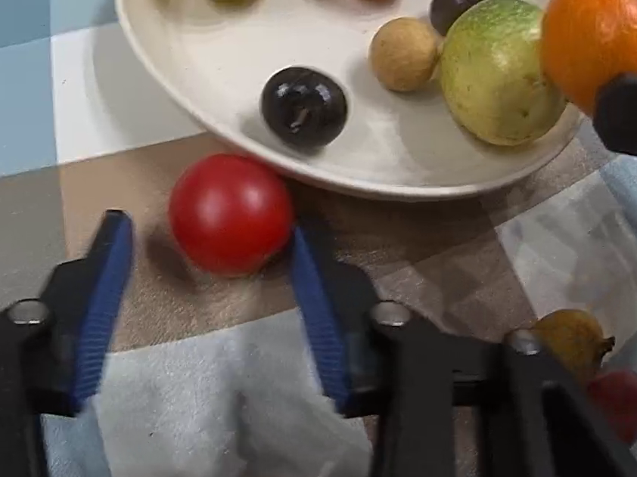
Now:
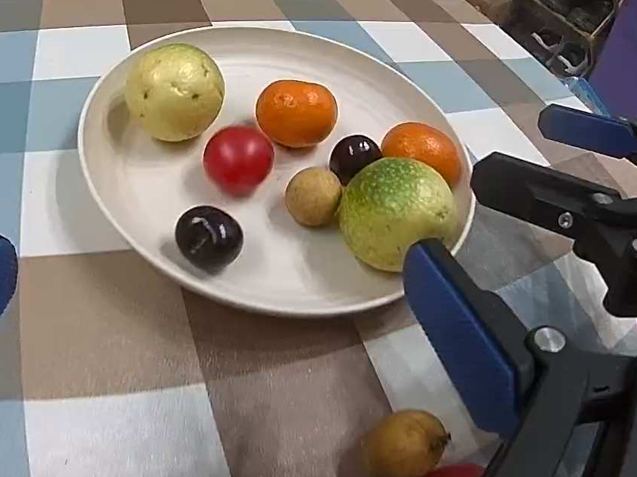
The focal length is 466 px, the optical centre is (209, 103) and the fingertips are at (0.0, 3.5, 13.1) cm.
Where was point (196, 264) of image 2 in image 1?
[291, 144]
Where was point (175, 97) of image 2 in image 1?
out of view
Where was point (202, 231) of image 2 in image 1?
[300, 99]
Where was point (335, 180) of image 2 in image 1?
[431, 31]
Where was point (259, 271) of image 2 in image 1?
[368, 146]
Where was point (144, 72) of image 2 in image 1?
out of view
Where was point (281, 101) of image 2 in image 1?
out of view
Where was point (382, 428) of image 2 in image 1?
[546, 331]
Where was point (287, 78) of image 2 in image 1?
out of view
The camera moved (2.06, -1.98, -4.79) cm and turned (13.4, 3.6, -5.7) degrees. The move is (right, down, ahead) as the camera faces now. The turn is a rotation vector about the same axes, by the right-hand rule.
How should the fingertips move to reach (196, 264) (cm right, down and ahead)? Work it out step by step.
In image 1: (291, 144)
Lens distortion: small
With the camera's turn undone = (291, 144) rotated by (-13.4, -3.6, 5.7) degrees = (254, 264)
Shift in x = 254 - 196 = 58 px
Pixels from centre = 254 - 209 = 45 px
Depth = (focal length * move right - pixels from centre * move ahead) / shift = (466 * 2.06 - 45 * (-4.79)) / 58 = (959.96 - (-215.55)) / 58 = 1175.51 / 58 = 20.3 cm
Right of the camera: about -0.6 cm
Down from the camera: about 7.3 cm
From the fingertips = (right, down, depth) - fingertips = (-0.6, 7.3, 20.3) - (0.0, 3.5, 13.1) = (-0.6, 3.8, 7.2) cm
Would the fingertips close on that exact spot? no
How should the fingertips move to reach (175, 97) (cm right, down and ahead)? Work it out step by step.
In image 1: out of view, so can't triangulate
Depth by eye: about 24.5 cm
Right of the camera = (x - centre x) * depth / focal length = (175 - 209) * 24.5 / 466 = -1.8 cm
Down from the camera = (y - centre y) * depth / focal length = (97 - 103) * 24.5 / 466 = -0.3 cm
From the fingertips = (right, down, depth) - fingertips = (-1.8, -0.3, 24.5) - (0.0, 3.5, 13.1) = (-1.8, -3.8, 11.4) cm
Would the fingertips close on that exact spot? no
